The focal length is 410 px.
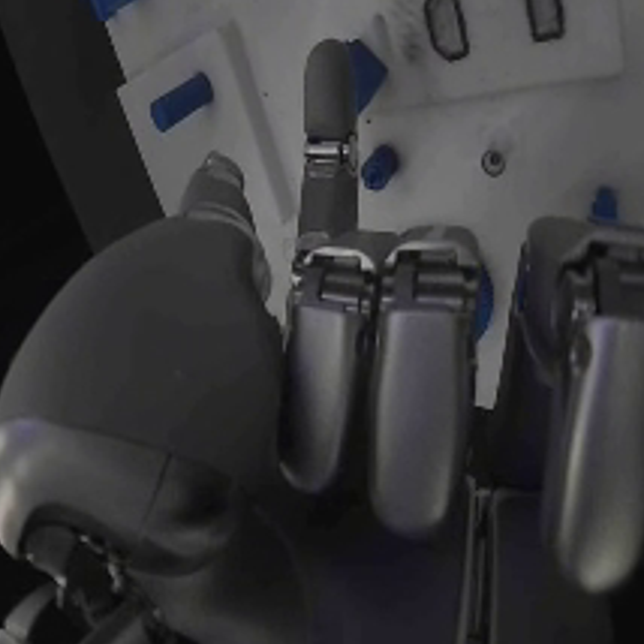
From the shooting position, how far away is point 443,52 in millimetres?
143

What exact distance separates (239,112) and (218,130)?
2.5cm

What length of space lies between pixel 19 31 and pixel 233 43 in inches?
17.59

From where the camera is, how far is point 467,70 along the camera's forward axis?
0.469ft

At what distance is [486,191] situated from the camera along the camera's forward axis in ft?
0.581

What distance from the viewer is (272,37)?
194mm

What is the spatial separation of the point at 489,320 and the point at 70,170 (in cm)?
55.1

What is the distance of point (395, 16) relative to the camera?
144 millimetres

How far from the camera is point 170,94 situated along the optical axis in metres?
0.203

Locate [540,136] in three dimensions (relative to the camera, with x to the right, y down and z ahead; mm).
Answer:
(90, -54, 148)

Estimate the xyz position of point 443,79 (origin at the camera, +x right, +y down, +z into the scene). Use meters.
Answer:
(0.051, -0.075, 0.151)

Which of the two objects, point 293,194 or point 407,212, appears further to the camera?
point 293,194

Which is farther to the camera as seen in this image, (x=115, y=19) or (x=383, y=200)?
(x=115, y=19)

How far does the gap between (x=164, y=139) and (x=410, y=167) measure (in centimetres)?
19.1

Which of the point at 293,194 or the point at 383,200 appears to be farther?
the point at 293,194

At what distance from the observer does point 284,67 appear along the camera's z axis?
0.658ft

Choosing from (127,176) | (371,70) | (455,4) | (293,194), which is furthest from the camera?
(127,176)

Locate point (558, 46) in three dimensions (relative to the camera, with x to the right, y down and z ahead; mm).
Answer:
(86, -70, 118)

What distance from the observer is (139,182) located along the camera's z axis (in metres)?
0.378

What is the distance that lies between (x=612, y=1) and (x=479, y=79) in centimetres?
5.6

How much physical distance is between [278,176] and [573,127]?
0.539ft

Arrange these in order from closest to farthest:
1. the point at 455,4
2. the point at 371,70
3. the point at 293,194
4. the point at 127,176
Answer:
the point at 455,4 < the point at 371,70 < the point at 293,194 < the point at 127,176

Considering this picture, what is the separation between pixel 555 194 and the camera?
158 mm
